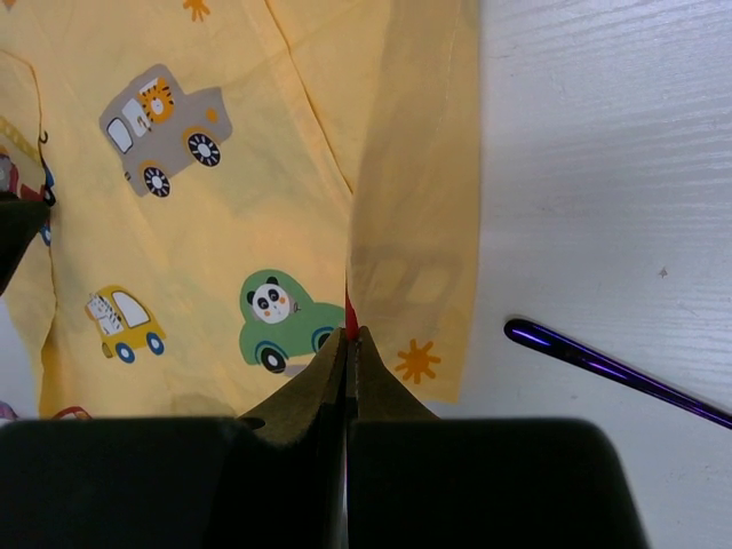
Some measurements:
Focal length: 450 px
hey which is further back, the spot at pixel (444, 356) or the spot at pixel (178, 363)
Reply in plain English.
The spot at pixel (178, 363) is the more distant one.
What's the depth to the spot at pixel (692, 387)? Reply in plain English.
17.2 cm from the camera.
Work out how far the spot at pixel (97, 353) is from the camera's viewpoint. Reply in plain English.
Looks like 37.7 cm.
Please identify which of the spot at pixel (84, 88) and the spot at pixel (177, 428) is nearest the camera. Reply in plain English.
the spot at pixel (177, 428)
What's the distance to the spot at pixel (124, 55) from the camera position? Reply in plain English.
Somewhere near 24.2 cm.
